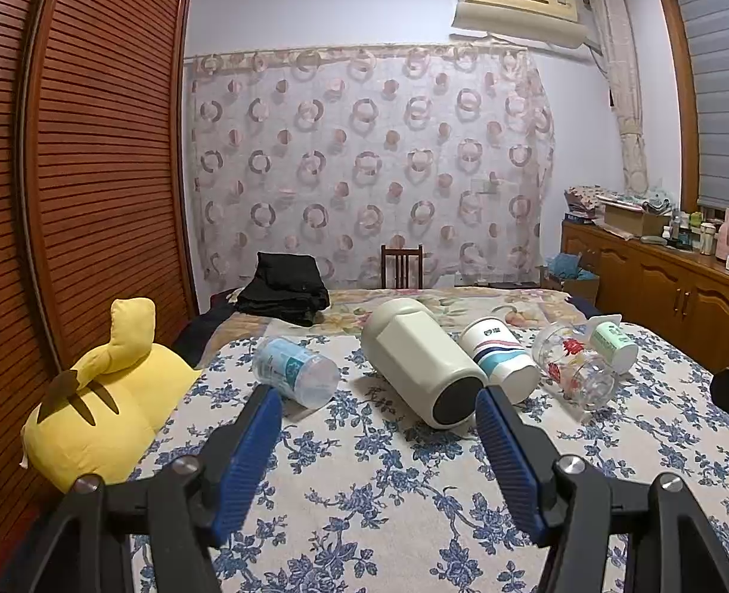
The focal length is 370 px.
The surface at x=317, y=161 and the bed at x=383, y=527 differ in depth, and the closer of them is the bed at x=383, y=527.
Looking at the surface at x=510, y=218 and the surface at x=92, y=120, the camera sits closer to the surface at x=92, y=120.
The camera is separated from the surface at x=135, y=409 by 0.523 meters.
From the lens, the surface at x=140, y=322 is about 0.582 meters away.
The Euclidean distance from the surface at x=510, y=218 to the bed at x=383, y=527 measures 2.163 meters.
